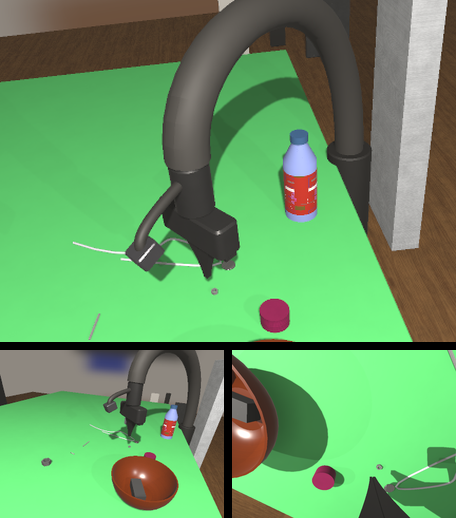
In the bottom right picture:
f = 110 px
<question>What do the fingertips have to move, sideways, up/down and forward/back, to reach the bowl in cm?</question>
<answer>left: 22.1 cm / up: 4.0 cm / forward: 6.0 cm</answer>
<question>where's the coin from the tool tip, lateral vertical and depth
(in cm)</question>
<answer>right: 5.5 cm / down: 7.9 cm / forward: 7.0 cm</answer>
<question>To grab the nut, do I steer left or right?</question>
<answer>right</answer>
